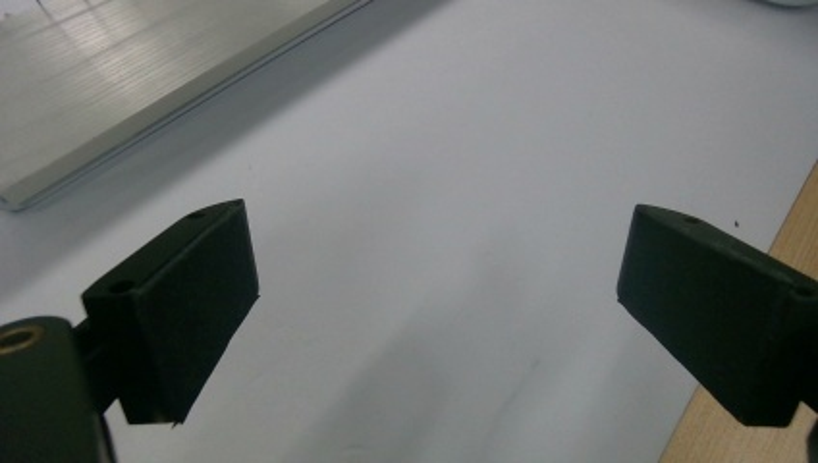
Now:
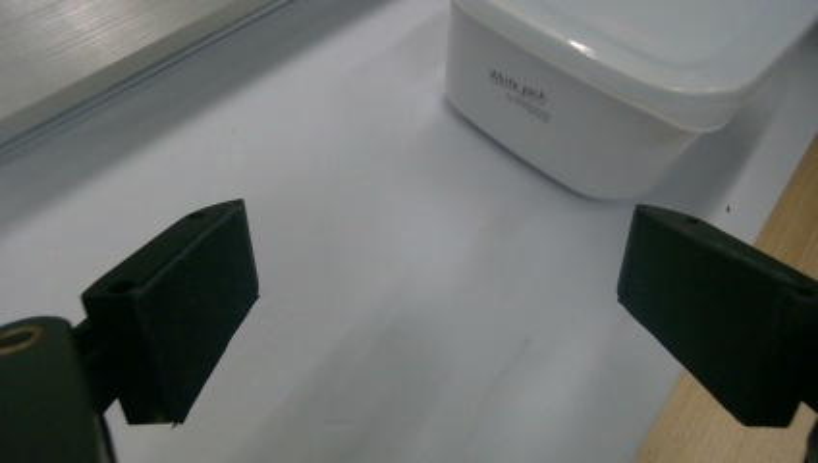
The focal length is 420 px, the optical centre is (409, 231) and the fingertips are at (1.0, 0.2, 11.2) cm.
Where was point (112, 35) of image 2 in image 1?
[140, 85]
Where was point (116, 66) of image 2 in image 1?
[144, 112]
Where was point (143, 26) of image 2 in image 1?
[167, 74]
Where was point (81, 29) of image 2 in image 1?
[113, 81]
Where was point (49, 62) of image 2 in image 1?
[84, 113]
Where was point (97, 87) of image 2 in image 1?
[127, 133]
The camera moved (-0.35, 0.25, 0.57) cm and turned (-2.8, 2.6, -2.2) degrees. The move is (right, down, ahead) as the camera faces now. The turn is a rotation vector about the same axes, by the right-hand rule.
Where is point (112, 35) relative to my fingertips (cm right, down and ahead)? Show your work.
Same point in image 1: (140, 85)
Lens distortion: small
Without the rotation = (140, 85) rotated by (2.8, -2.6, 2.2) degrees = (113, 45)
Shift in y = 45 - 35 = 10 px
Pixels from centre = 45 - 231 = -186 px
Depth = (focal length * move down - pixels from centre * move ahead) / shift = (420 * 0.25 - (-186) * 0.57) / 10 = (105 - (-106.02)) / 10 = 211.02 / 10 = 21.1 cm
Right of the camera ≈ -15.1 cm
Down from the camera ≈ -10.0 cm
Offset = (right, down, depth) - fingertips = (-15.1, -10.0, 21.1) - (1.0, 0.2, 11.2) = (-16.1, -10.2, 9.9) cm
Between the fingers? no
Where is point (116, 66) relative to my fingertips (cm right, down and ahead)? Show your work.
Same point in image 1: (144, 112)
Lens distortion: small
Without the rotation = (144, 112) rotated by (2.8, -2.6, 2.2) degrees = (117, 74)
Shift in y = 74 - 66 = 8 px, too small to triangulate
Estimated depth ≈ 19.4 cm
Right of the camera ≈ -13.7 cm
Down from the camera ≈ -7.7 cm
Offset = (right, down, depth) - fingertips = (-13.7, -7.7, 19.4) - (1.0, 0.2, 11.2) = (-14.7, -7.9, 8.2) cm
Between the fingers? no
